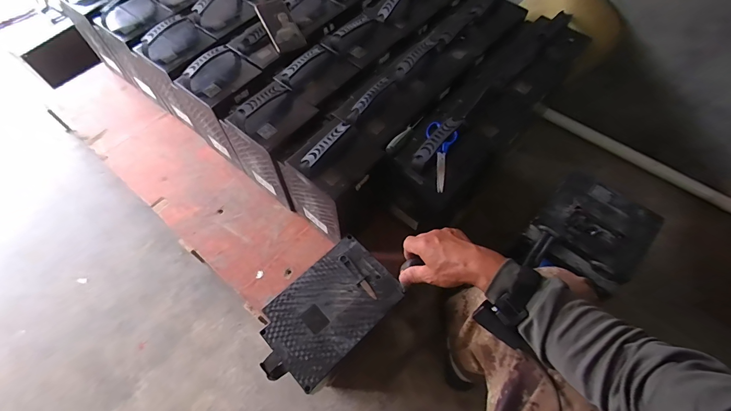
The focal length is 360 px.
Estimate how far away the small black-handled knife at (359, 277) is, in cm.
72.5
